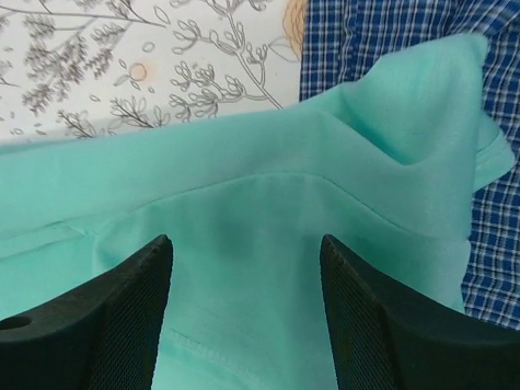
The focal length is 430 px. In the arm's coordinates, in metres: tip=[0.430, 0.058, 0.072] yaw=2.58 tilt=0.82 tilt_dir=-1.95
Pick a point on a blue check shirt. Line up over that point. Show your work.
Blue check shirt: pixel (511, 140)
Where the gripper would land: (262, 227)
Gap right in the image ≈ 0.101 m
Gap up in the image ≈ 0.036 m
Image right, in the arm's axes = (cos(yaw), sin(yaw)) = (cos(2.58), sin(2.58)) = (-0.846, 0.533)
Image up, in the arm's axes = (-sin(yaw), cos(yaw)) = (-0.533, -0.846)
Move = gap right × image right + gap up × image up = 0.101 × (-0.846, 0.533) + 0.036 × (-0.533, -0.846) = (-0.105, 0.023) m
Target = tip + move = (0.430, 0.058) + (-0.105, 0.023) = (0.325, 0.081) m
Distance to move = √((-0.105)² + 0.023²) = 0.107 m
Lined up before moving (within 0.02 m)? 0.107 ≥ 0.02, so no
